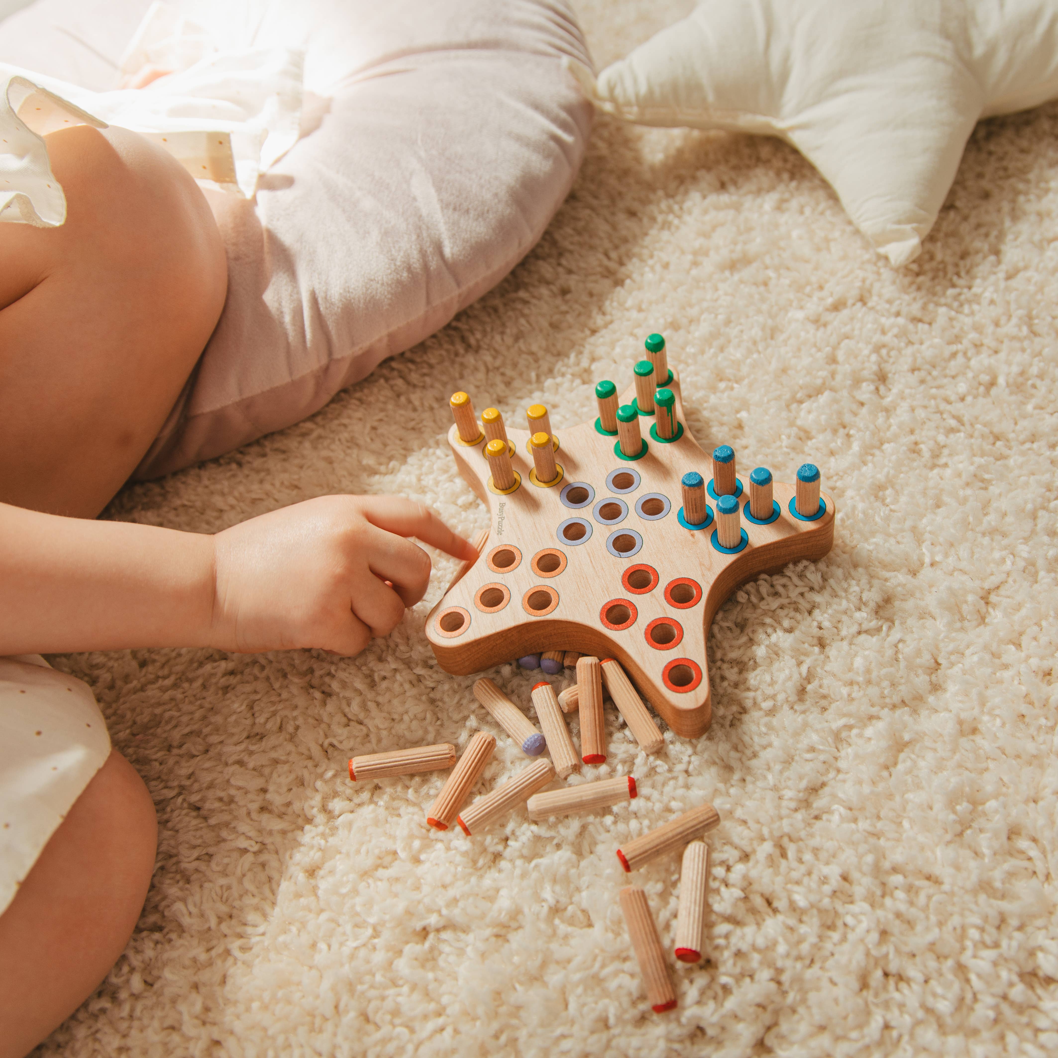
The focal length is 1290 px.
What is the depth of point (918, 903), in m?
0.553
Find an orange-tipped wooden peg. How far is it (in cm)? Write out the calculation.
Location: (648, 949)
Endpoints: (628, 886), (665, 1009)
Span in the image = sqrt((665 - 628)**2 + (1009 - 886)**2) = 128 px
True span ~ 5.5 cm
Depth = focal length * true span / span in the image = 1290 * 5.5 / 128 = 55.4 cm
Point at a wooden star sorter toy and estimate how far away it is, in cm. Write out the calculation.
Location: (617, 541)
Endpoints: (461, 569), (833, 509)
Span in the image = sqrt((833 - 461)**2 + (569 - 509)**2) = 377 px
True span ~ 18.6 cm
Depth = focal length * true span / span in the image = 1290 * 18.6 / 377 = 63.6 cm
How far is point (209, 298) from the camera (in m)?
0.716
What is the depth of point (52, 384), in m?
0.666
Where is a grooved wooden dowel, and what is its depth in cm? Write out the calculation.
Location: (692, 903)
Endpoints: (690, 962), (694, 841)
Span in the image = sqrt((694 - 690)**2 + (962 - 841)**2) = 121 px
True span ~ 5.2 cm
Depth = focal length * true span / span in the image = 1290 * 5.2 / 121 = 55.4 cm
